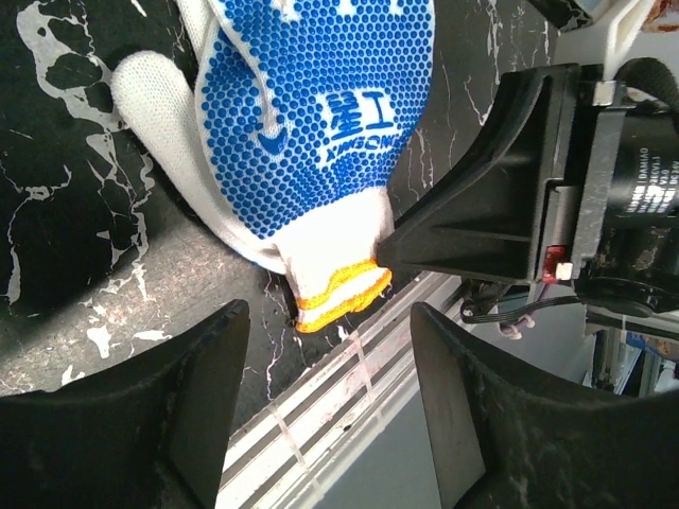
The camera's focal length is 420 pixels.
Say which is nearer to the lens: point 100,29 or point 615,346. Point 100,29
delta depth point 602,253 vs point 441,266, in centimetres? 11 cm
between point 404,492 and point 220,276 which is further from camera Point 404,492
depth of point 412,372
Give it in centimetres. 33 cm
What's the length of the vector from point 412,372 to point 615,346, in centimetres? 66 cm
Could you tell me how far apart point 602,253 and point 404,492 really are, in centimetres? 26 cm
